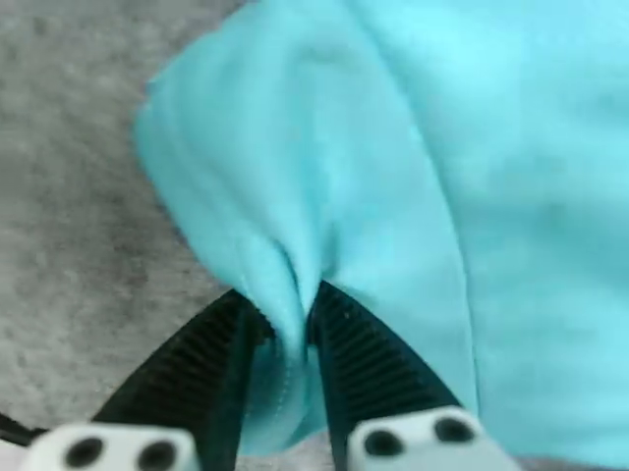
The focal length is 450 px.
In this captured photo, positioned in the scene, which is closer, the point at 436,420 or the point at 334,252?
the point at 436,420

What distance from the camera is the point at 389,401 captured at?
86mm

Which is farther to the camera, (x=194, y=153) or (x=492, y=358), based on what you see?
(x=492, y=358)

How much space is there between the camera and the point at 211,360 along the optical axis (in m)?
0.10

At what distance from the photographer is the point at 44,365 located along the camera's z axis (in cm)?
14.0

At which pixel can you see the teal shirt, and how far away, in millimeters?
[413, 147], 98 millimeters

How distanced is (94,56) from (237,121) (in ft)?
0.11

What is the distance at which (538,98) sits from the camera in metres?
0.09

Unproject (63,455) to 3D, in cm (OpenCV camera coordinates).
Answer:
(-3.9, 3.6, 7.1)

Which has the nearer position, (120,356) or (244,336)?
(244,336)

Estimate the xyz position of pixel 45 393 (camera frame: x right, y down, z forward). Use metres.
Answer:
(-0.086, 0.054, 0.146)

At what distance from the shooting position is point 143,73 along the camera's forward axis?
9.5cm

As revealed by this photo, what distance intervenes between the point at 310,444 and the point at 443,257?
0.08 metres

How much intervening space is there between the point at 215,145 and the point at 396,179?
1.61 inches

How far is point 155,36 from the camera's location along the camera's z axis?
0.300 ft

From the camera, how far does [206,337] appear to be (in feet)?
0.34

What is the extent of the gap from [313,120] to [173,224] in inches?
1.76

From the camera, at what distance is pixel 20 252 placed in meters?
0.12
